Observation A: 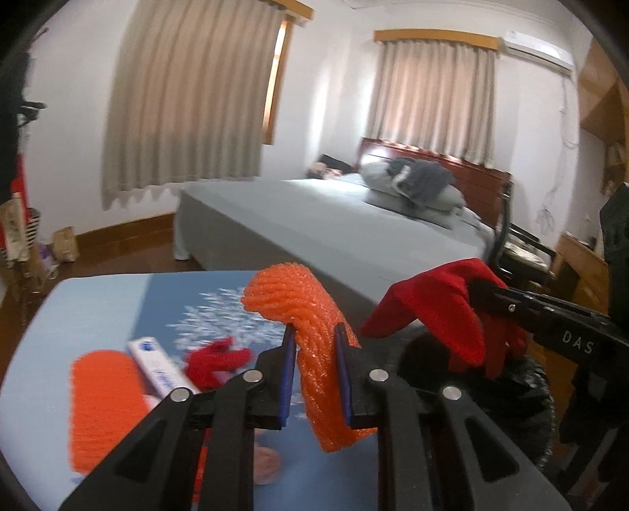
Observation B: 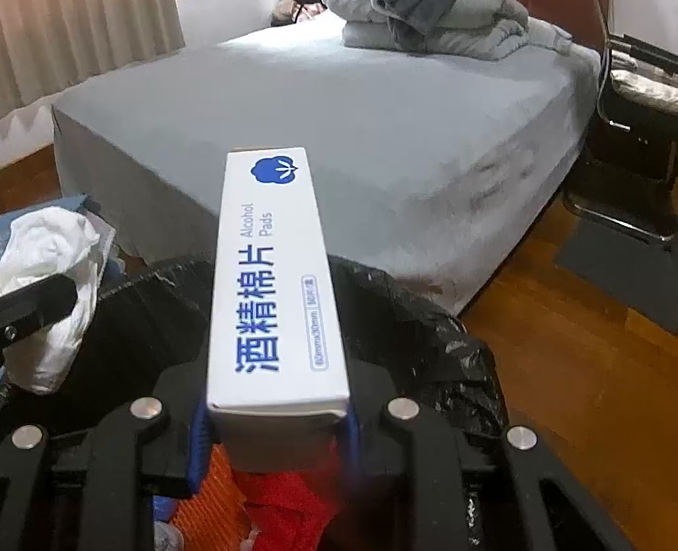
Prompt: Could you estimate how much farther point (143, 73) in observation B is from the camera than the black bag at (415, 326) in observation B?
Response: roughly 1.04 m

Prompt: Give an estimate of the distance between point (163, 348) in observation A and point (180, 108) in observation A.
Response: roughly 1.99 m

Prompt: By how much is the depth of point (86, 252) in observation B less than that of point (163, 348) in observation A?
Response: 0.13 m

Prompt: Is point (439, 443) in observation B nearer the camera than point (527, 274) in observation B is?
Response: yes

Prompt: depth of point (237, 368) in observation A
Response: roughly 0.25 m

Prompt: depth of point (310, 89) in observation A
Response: roughly 2.28 m

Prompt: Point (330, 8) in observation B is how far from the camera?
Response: roughly 1.36 m

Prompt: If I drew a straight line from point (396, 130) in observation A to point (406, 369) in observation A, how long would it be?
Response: roughly 2.65 m

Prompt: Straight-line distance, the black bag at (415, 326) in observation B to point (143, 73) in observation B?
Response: roughly 1.57 m

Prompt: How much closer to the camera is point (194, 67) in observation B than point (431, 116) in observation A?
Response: 0.64 m

